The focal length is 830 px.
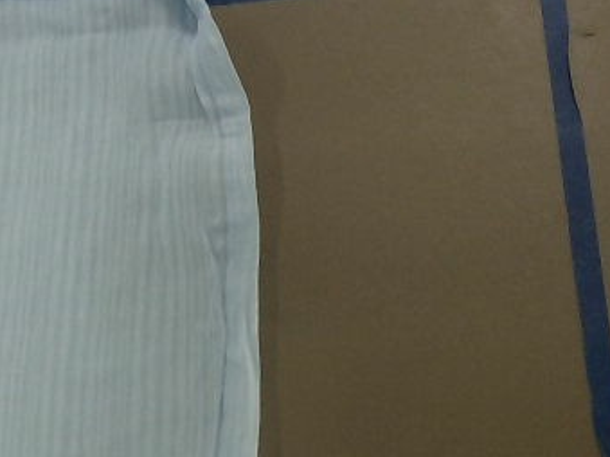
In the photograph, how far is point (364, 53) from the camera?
1.109 feet

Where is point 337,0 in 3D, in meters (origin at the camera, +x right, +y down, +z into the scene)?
(0.014, -0.094, 0.350)

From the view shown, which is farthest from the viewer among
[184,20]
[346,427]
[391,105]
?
[184,20]

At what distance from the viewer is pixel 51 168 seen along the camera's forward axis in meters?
0.341

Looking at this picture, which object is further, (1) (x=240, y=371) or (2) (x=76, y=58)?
(2) (x=76, y=58)

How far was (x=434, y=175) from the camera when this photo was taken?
312 mm

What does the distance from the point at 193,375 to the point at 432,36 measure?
0.532 feet

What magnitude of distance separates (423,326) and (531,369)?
0.132 feet

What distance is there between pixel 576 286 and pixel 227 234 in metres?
0.129

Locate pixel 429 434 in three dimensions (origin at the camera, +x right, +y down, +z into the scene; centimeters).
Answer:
(4.2, 7.0, 27.6)

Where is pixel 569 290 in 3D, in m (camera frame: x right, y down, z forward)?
(0.093, 0.022, 0.286)

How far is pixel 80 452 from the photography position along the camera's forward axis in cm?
29.5

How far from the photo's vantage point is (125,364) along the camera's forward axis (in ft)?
0.998

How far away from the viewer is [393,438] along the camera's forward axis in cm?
27.8

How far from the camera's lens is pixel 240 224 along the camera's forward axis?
31.4 centimetres

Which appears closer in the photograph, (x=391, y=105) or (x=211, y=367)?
(x=211, y=367)

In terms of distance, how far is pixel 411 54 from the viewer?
334 mm

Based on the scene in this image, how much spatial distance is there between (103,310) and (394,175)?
12.0 centimetres

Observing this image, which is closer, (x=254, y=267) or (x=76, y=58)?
(x=254, y=267)

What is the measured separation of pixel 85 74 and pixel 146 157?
49 mm

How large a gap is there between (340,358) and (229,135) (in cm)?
9.9

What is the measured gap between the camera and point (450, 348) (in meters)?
0.286

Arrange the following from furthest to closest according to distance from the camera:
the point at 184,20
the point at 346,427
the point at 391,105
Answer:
the point at 184,20 → the point at 391,105 → the point at 346,427
